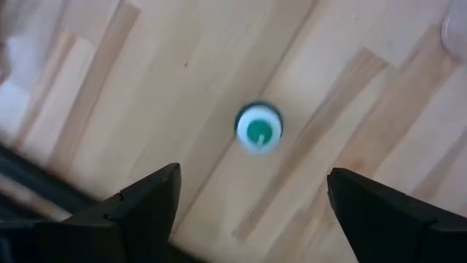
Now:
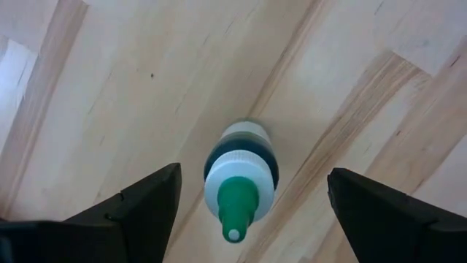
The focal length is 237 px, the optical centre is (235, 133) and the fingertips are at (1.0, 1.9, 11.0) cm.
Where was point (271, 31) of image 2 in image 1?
[277, 33]
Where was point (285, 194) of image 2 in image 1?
[286, 158]
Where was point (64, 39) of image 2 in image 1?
[119, 35]
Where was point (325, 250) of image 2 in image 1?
[316, 205]
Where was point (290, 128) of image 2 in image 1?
[290, 107]
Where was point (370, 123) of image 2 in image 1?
[350, 103]
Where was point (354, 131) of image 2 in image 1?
[339, 110]
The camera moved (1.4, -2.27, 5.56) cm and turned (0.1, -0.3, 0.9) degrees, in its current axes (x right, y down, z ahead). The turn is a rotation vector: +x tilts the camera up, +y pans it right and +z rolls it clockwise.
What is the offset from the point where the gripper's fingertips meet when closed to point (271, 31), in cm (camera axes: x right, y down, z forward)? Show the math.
Match in image 1: (277, 33)
Lens distortion: small
Corrected for the turn = (277, 33) rotated by (-0.1, 0.3, -0.9) degrees = (277, 33)
Disparity in x = 277 − 271 = 6 px, too small to triangulate
Depth ≈ 16.6 cm
Right of the camera = (x − centre x) × depth / focal length = (271 − 235) × 16.6 / 237 = 2.5 cm
Down from the camera = (y − centre y) × depth / focal length = (31 − 133) × 16.6 / 237 = -7.1 cm
From the fingertips = (right, down, depth) − fingertips = (2.5, -7.1, 16.6) − (1.0, 1.9, 11.0) = (1.5, -9.0, 5.6) cm
Is that point where the fingertips would close? no
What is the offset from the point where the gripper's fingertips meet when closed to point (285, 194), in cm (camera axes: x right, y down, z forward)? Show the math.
Match in image 1: (286, 158)
Lens distortion: small
Corrected for the turn = (286, 158) rotated by (-0.1, 0.3, -0.9) degrees = (288, 158)
Disparity in y = 158 − 194 = -36 px
Pixels from centre = 158 − 133 = 25 px
Depth = (focal length × move down − pixels from centre × move ahead) / disparity = (237 × (-2.27) − 25 × 5.56) / (-36) = (-537.99 − 139) / (-36) = -676.99 / (-36) = 18.8 cm
Right of the camera = (x − centre x) × depth / focal length = (285 − 235) × 18.8 / 237 = 4.0 cm
Down from the camera = (y − centre y) × depth / focal length = (194 − 133) × 18.8 / 237 = 4.8 cm
From the fingertips = (right, down, depth) − fingertips = (4.0, 4.8, 18.8) − (1.0, 1.9, 11.0) = (3.0, 2.9, 7.8) cm
Is that point where the fingertips would close? no
